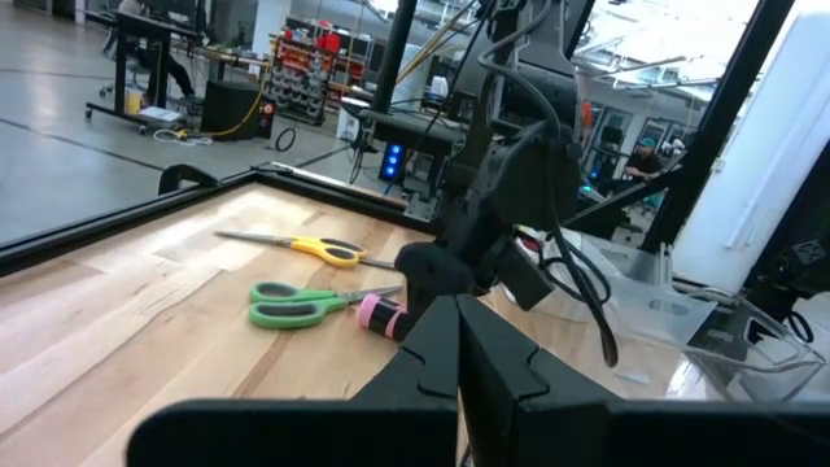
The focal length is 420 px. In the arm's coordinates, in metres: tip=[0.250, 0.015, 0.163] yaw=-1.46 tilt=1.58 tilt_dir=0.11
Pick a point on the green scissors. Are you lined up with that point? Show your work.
Green scissors: at (289, 306)
Going straight down, the gripper lands: below the image
Offset right in the image ~ -0.092 m
Offset up in the image ~ 0.261 m
Image right, in the arm's axes = (cos(yaw), sin(yaw)) = (cos(-1.46), sin(-1.46)) = (0.111, -0.994)
Image up, in the arm's axes = (-sin(yaw), cos(yaw)) = (0.994, 0.111)
Move = offset right * image right + offset up * image up = -0.092 * (0.111, -0.994) + 0.261 * (0.994, 0.111) = (0.249, 0.120) m
Target = tip + move = (0.250, 0.015) + (0.249, 0.120) = (0.499, 0.135) m
Length of the move = sqrt(0.249**2 + 0.120**2) = 0.276 m
Lined up (within 0.02 m)? 0.276 >= 0.02, so no
